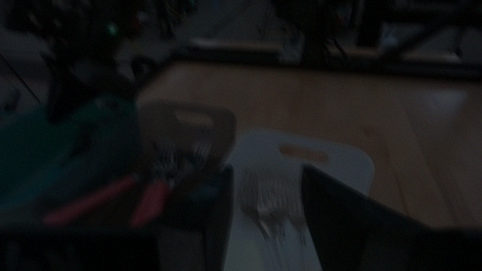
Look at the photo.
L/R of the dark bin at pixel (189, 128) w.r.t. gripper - left
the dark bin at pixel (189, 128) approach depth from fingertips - 0.237 m
